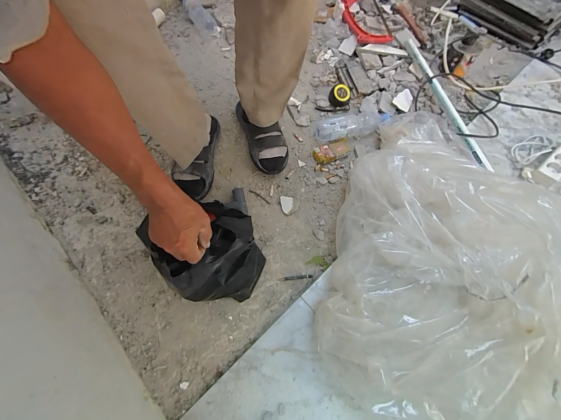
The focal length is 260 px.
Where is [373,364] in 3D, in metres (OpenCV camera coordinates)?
(0.168, 0.282, 0.463)

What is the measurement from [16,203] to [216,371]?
2.146ft

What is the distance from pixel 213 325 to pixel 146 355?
0.516 feet

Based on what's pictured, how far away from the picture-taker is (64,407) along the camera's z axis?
1.208 ft

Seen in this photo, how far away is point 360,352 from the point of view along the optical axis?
1.570 feet

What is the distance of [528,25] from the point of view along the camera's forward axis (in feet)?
3.087

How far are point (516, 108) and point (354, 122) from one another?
55.9 cm

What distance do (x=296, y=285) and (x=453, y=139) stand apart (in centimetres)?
61.7

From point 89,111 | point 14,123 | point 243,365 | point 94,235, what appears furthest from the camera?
point 14,123

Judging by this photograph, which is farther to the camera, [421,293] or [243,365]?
[243,365]

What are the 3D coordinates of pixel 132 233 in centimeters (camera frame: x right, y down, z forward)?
(-40.3, 6.4, 69.5)

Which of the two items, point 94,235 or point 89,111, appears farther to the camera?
point 94,235

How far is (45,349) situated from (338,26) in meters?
1.249

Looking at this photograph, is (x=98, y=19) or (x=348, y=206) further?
(x=348, y=206)

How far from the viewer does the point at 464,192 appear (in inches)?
21.40

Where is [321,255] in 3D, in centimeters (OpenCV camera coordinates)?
(11.0, 12.1, 67.9)

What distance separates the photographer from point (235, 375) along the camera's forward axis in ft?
1.851

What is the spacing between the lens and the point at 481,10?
1.001 m

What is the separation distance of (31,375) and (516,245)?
822 mm

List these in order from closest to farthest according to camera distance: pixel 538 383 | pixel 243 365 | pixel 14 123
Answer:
pixel 538 383, pixel 243 365, pixel 14 123

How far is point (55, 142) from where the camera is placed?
2.585 feet

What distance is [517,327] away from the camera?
0.418 m

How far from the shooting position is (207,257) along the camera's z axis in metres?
0.511
